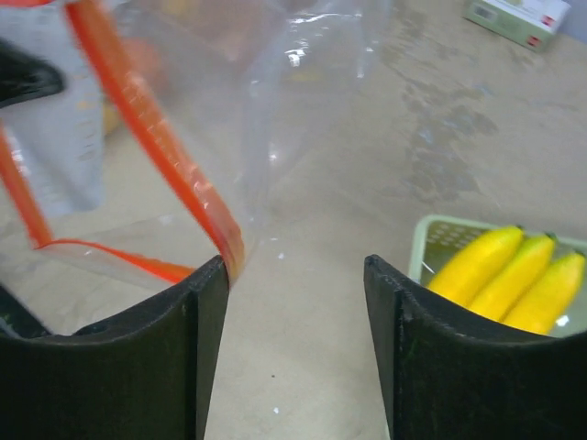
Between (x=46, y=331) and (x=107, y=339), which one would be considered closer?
(x=107, y=339)

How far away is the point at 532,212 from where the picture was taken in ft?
1.37

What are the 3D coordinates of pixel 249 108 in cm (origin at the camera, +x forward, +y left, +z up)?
(47.8, 6.7, 15.5)

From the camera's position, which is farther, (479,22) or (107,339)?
(479,22)

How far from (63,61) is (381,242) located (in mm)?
335

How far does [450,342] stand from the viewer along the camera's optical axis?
64mm

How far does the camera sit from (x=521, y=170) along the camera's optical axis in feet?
1.42

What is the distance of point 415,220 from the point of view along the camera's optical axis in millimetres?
423

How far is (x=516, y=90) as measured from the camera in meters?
0.46

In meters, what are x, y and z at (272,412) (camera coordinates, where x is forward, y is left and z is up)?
(0.375, 0.028, -0.197)

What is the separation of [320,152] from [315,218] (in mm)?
87

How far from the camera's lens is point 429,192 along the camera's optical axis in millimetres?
431

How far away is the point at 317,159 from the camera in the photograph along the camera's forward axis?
0.45 metres

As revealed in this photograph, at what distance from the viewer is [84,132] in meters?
0.22

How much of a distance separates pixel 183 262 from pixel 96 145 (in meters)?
0.22

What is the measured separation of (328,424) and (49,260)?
38.0cm

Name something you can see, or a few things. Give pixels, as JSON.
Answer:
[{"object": "zipper strip", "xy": [184, 184]}]

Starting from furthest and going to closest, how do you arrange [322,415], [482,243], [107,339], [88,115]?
[322,415] → [482,243] → [88,115] → [107,339]
